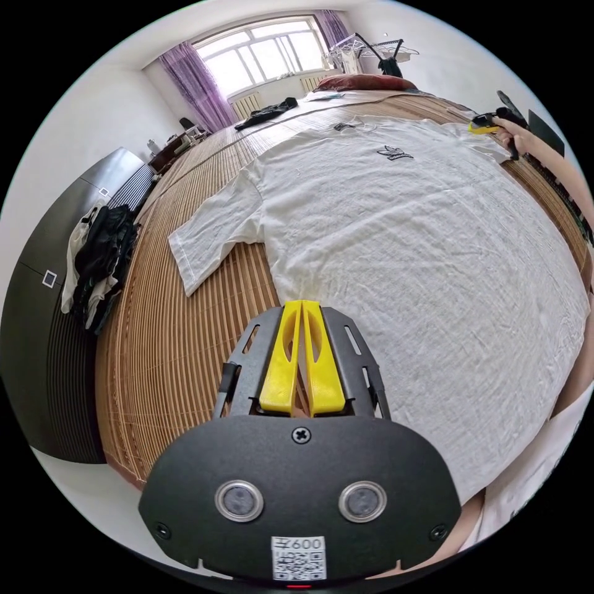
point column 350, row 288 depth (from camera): 20.5 centimetres
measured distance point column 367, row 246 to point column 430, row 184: 21.1 centimetres
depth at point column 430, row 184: 22.5 centimetres
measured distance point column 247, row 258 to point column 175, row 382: 24.2 centimetres
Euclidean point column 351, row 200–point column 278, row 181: 18.4 centimetres
